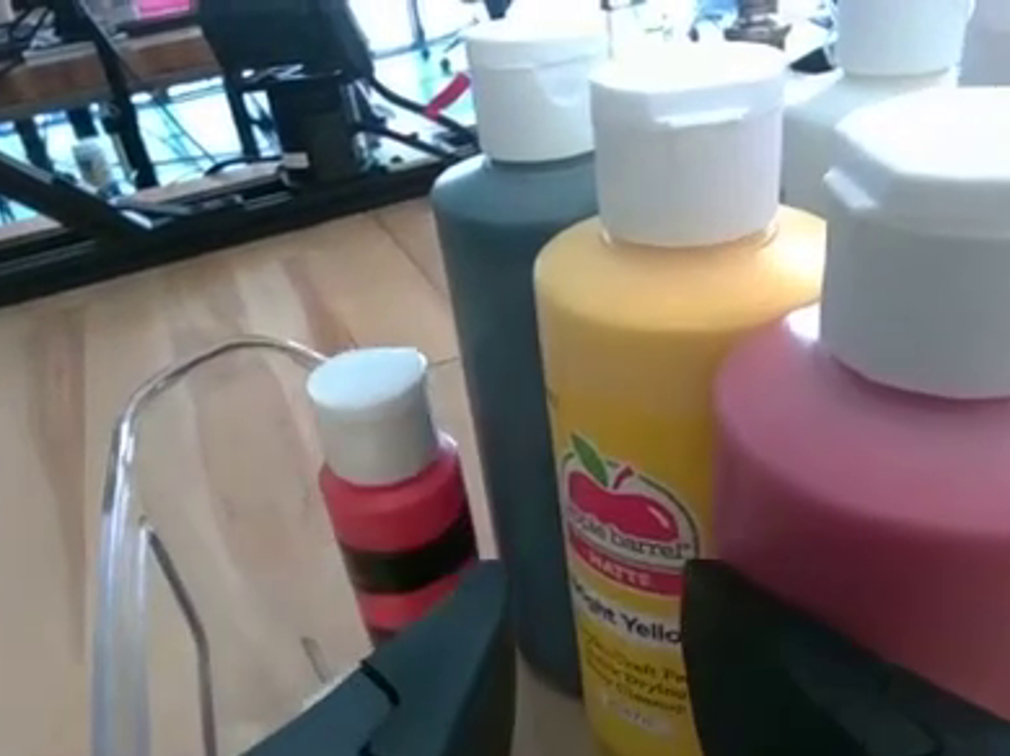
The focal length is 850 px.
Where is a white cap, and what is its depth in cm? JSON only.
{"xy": [987, 177], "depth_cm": 6.9}
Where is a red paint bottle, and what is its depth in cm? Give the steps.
Pixel: (389, 480)
Opposite edges: (328, 507), (459, 466)
Size in pixels = sqrt((459 - 328)^2 + (507 - 466)^2) = 137 px
Actual size: about 3.0 cm
Depth = focal length * actual size / size in pixels = 850 * 3.0 / 137 = 18.6 cm
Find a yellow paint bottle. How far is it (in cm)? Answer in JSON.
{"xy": [692, 260], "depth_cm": 11.5}
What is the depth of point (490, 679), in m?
0.08
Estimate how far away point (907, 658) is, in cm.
8.7
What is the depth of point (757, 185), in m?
0.11
